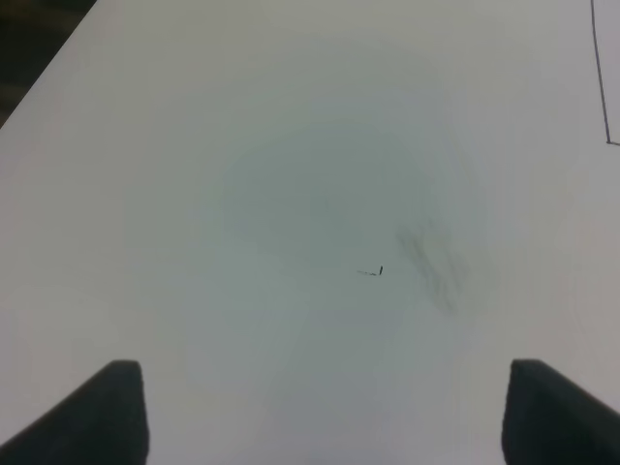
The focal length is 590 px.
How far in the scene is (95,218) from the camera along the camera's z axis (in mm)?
436

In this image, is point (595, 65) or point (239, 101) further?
point (595, 65)

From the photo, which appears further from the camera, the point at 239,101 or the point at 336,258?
the point at 239,101

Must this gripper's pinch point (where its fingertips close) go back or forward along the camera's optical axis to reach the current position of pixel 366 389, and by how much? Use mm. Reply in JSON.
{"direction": "forward", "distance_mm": 261}

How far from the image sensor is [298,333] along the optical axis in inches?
15.80

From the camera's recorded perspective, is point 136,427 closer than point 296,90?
Yes

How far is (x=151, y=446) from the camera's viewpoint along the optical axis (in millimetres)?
357

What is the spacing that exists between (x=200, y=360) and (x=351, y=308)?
109 mm

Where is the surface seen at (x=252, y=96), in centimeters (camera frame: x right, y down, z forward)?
(-5.4, -12.1, 51.0)

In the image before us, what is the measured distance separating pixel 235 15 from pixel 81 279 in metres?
0.296

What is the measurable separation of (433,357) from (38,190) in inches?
12.35

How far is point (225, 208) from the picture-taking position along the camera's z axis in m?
0.449

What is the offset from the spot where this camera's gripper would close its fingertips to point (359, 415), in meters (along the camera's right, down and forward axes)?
(0.025, 0.084, 0.252)

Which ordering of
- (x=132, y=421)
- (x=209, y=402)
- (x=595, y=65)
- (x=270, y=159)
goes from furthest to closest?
(x=595, y=65) > (x=270, y=159) > (x=209, y=402) > (x=132, y=421)

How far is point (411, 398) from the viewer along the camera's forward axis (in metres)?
0.383

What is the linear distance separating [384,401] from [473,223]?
15.9cm

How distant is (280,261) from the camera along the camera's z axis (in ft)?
1.408

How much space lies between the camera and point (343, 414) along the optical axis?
14.79 inches

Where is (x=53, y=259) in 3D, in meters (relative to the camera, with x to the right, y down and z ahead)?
(-0.183, 0.016, 0.416)

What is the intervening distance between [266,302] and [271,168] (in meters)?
0.118

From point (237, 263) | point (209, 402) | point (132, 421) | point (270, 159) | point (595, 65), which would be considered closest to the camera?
point (132, 421)

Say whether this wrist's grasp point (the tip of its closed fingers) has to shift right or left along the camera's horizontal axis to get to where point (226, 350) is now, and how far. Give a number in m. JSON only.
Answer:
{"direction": "left", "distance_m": 0.062}

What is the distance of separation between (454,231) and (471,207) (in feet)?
0.088

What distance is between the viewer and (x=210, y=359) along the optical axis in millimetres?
387

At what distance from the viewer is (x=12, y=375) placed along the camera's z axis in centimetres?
37.2

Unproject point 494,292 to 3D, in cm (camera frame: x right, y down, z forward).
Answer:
(13.0, 4.0, 42.6)

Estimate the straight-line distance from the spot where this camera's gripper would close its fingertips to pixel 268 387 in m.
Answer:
0.268
